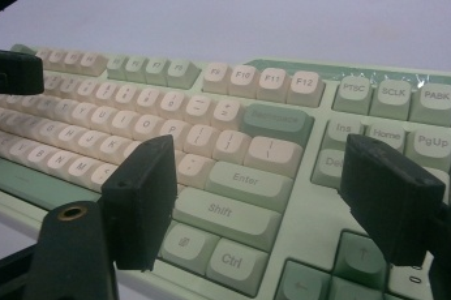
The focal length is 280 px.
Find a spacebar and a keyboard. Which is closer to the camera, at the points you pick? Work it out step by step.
Spacebar: pixel (21, 181), depth ≈ 16.7 cm
Keyboard: pixel (269, 251), depth ≈ 12.1 cm
Compare the depths: 12.1 < 16.7
Answer: keyboard
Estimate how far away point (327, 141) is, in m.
0.14
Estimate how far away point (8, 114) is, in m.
0.21
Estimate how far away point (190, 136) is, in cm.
15.8
